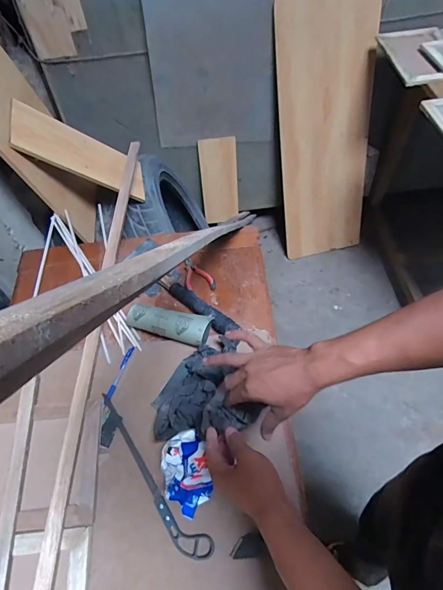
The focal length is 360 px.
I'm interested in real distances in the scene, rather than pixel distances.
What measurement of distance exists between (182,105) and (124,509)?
1.36 meters

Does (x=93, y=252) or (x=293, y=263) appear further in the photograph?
(x=293, y=263)

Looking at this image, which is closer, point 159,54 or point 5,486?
point 5,486

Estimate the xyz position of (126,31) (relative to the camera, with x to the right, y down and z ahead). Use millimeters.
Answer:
(-312, -866, 1220)

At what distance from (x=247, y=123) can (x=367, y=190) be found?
737 mm

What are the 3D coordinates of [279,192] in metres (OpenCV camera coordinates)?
(0.276, -0.483, 1.745)

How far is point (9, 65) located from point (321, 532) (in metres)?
1.64

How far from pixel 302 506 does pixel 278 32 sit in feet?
4.64

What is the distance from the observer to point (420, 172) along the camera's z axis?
1.70 m

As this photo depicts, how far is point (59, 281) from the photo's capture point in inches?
34.54

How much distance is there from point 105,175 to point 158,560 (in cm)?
93.3

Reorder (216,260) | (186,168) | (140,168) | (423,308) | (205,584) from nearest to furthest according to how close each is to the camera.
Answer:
(423,308)
(205,584)
(216,260)
(140,168)
(186,168)

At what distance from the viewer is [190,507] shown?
579 mm

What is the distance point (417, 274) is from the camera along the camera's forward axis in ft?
5.33

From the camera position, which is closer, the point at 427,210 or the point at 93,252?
the point at 93,252

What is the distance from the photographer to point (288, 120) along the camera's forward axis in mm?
1463

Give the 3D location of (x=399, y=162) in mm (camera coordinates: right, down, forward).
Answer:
(806, -598, 1680)

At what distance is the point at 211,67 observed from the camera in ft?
4.30

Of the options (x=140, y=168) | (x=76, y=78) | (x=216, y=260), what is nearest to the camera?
(x=216, y=260)

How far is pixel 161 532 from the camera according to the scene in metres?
0.56

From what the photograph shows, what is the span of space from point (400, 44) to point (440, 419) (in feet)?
4.35

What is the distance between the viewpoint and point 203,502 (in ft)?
1.92

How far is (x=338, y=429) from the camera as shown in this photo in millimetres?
1334
